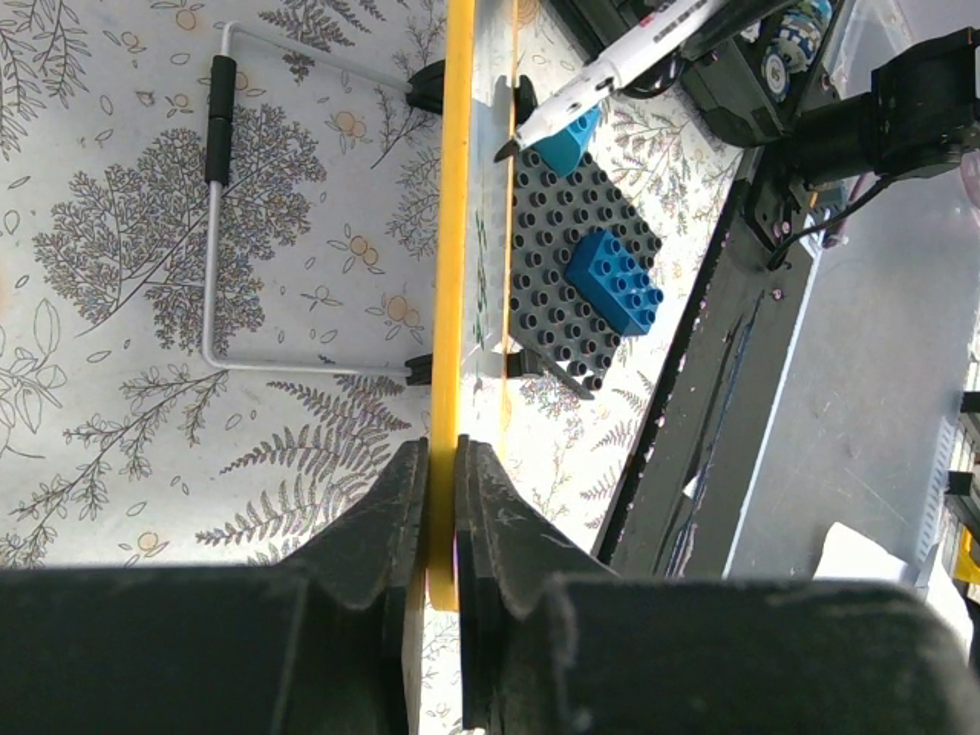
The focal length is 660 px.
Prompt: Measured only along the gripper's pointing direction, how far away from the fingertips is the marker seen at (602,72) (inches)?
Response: 3.0

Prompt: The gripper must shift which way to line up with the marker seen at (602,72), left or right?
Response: right

